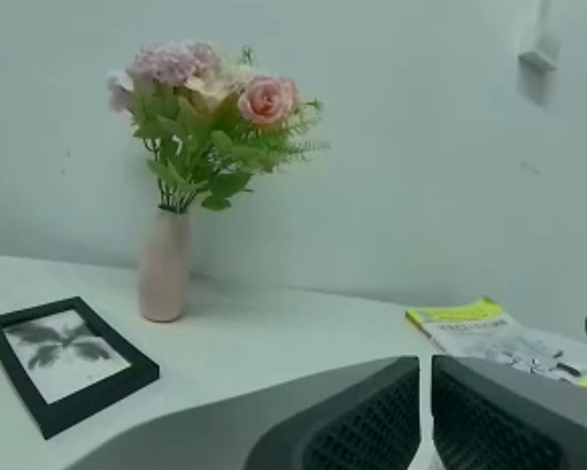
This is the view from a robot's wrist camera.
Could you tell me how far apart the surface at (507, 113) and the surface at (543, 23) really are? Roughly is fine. 11 inches
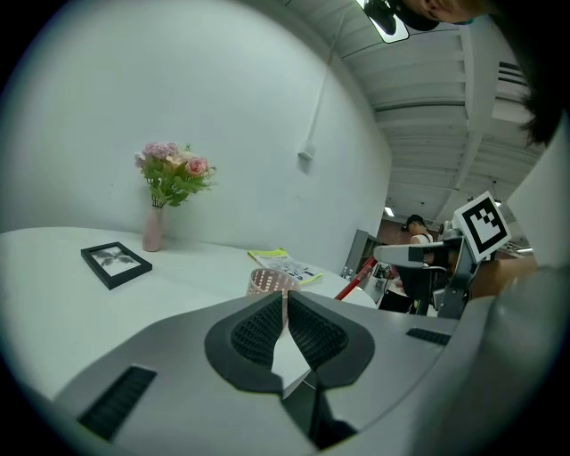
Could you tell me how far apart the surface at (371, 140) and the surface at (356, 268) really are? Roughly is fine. 60 inches
